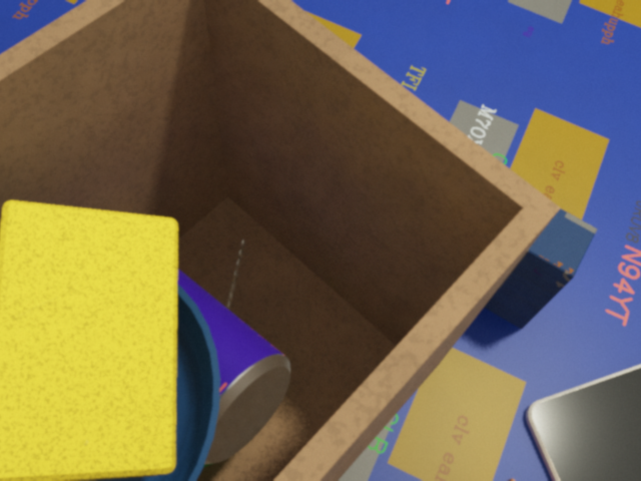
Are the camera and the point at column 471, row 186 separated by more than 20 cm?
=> Yes.
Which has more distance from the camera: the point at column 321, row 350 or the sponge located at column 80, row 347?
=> point at column 321, row 350
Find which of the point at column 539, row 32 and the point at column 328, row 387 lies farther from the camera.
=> point at column 539, row 32
